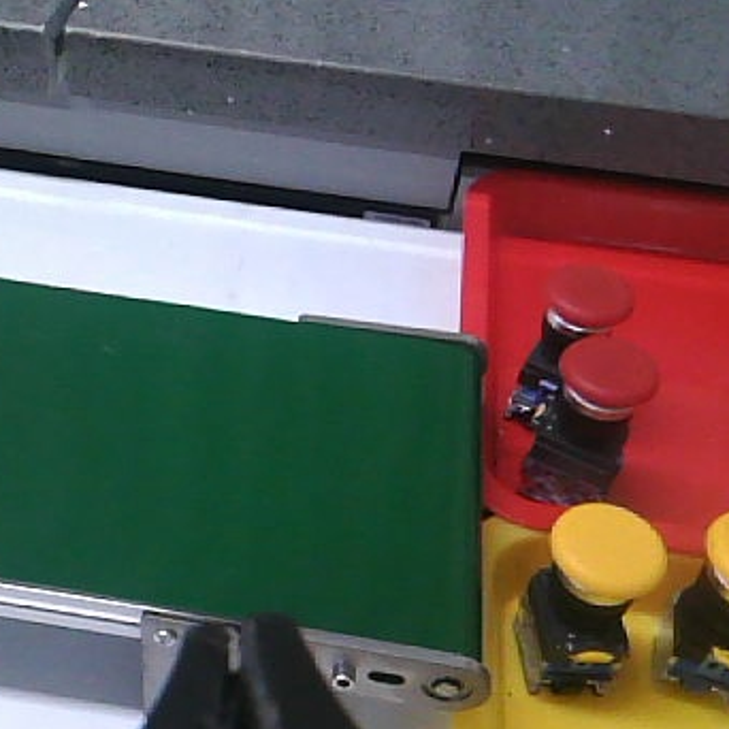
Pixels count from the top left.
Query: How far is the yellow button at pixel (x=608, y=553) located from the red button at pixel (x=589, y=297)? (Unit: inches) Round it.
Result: 5 in.
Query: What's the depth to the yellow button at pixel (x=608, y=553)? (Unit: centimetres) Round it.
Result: 35 cm.
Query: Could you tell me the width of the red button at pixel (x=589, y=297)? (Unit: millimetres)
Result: 34 mm.
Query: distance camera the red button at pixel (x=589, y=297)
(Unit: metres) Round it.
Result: 0.44 m.
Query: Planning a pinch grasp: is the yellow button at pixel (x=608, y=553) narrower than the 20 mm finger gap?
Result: No.
